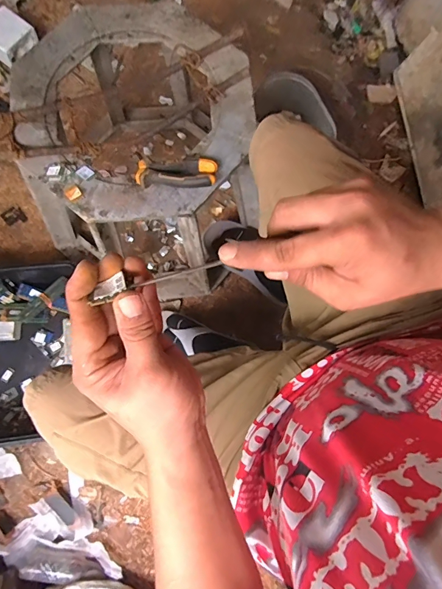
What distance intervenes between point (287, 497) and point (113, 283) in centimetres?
21.6

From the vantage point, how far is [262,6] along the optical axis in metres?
1.153

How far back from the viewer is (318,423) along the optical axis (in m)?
0.332

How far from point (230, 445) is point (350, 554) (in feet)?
0.783

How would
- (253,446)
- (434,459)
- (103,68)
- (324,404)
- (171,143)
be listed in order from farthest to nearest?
(171,143), (103,68), (253,446), (324,404), (434,459)

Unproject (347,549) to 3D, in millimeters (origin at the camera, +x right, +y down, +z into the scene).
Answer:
(74, 149, 222)

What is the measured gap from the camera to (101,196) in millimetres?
608

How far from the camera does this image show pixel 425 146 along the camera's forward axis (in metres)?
0.962

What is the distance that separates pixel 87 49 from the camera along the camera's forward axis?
0.683 metres

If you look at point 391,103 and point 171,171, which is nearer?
point 171,171

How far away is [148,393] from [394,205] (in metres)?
0.192

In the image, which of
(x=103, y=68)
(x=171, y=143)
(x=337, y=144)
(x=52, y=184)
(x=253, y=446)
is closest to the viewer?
(x=253, y=446)

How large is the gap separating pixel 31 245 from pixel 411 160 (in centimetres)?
99.5

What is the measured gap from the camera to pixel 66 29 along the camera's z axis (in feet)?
2.204

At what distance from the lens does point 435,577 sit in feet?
0.556

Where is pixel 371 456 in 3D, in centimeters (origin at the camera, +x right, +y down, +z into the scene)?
(10.1, 10.9, 25.7)

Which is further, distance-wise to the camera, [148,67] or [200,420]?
[148,67]

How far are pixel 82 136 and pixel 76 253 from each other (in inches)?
13.30

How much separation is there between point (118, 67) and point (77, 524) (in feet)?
3.827

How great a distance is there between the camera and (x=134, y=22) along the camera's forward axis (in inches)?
26.72

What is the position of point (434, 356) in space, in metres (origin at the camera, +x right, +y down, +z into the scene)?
(0.177, 0.052, 0.319)

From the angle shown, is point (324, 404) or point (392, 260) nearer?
point (392, 260)

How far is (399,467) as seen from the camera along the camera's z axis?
239 mm
